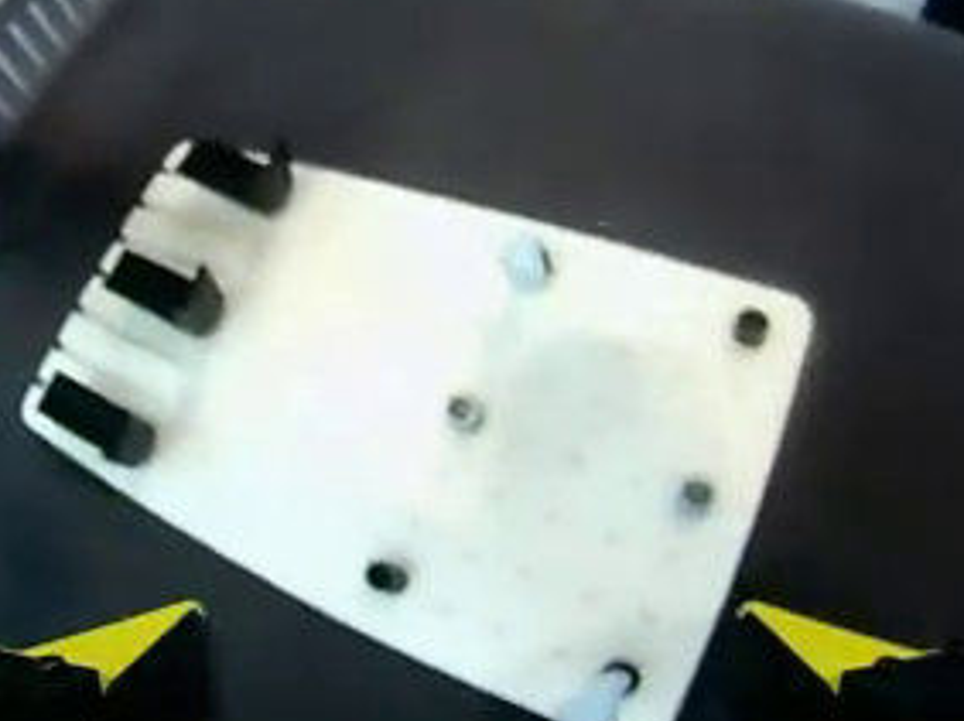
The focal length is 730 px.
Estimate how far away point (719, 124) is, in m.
0.28
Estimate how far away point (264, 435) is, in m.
0.26
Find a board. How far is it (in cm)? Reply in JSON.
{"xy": [446, 428], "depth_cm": 24.3}
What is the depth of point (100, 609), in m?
0.25
